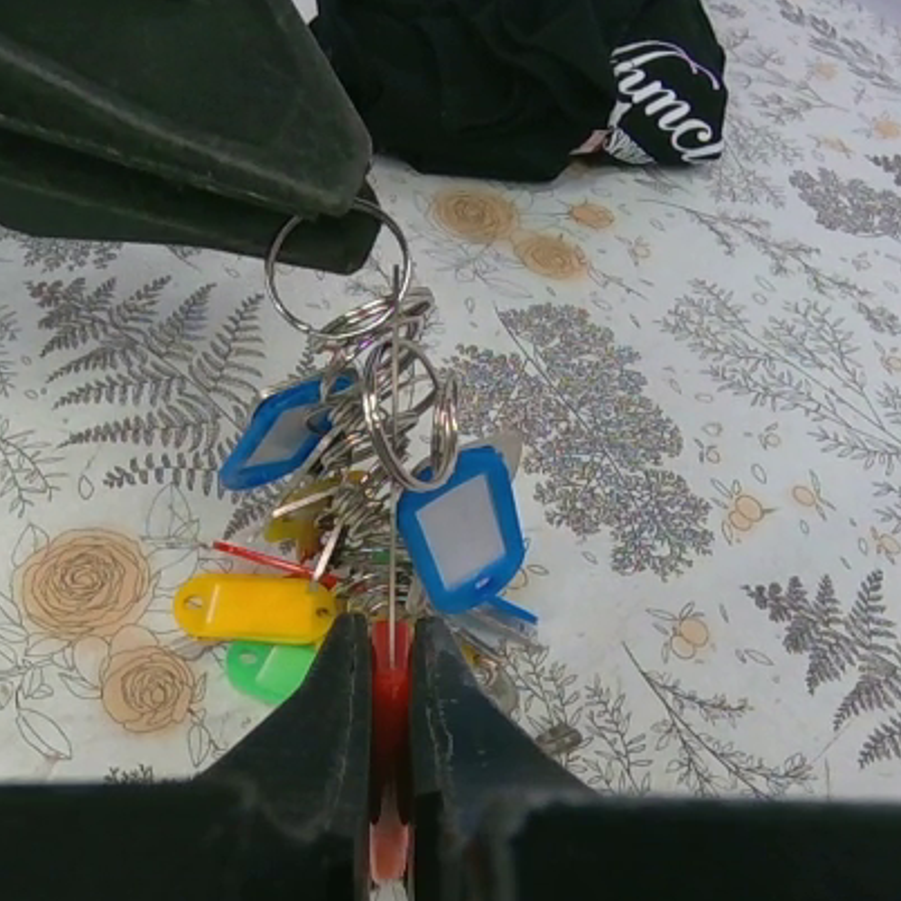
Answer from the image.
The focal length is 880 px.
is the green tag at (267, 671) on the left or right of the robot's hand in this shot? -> left
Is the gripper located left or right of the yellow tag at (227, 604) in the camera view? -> right
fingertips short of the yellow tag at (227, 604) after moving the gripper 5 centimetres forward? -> yes
